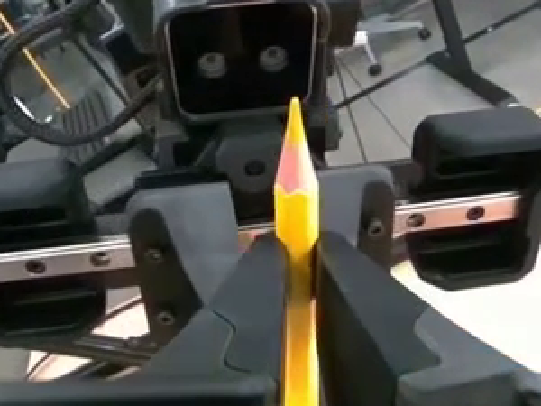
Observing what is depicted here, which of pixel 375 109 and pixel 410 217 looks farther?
pixel 375 109

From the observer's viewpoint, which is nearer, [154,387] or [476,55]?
[154,387]

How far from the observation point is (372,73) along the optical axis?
3283mm

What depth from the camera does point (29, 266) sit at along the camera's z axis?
7.28 inches

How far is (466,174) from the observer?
0.676 feet

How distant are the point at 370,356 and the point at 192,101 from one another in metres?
0.134

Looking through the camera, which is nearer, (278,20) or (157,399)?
(157,399)

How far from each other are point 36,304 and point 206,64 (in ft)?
0.317

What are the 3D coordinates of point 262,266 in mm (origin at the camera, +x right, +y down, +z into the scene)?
(-1, 10, 91)

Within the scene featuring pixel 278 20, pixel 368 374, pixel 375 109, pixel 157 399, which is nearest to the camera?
pixel 157 399

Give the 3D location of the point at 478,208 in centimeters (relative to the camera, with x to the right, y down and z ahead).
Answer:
(7.2, 0.2, 20.7)

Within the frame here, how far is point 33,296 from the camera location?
0.193 m

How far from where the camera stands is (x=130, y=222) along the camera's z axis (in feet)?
0.568

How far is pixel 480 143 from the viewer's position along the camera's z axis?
0.195 metres

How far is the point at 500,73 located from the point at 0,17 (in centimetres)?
284.8

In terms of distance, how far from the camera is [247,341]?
2.64 inches

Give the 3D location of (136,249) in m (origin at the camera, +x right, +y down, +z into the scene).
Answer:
(-0.040, 0.014, 0.176)

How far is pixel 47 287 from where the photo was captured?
19.1 centimetres

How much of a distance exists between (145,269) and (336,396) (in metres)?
0.105

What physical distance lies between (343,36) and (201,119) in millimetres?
54

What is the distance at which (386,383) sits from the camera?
2.50 inches

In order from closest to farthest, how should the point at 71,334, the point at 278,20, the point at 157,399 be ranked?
1. the point at 157,399
2. the point at 278,20
3. the point at 71,334
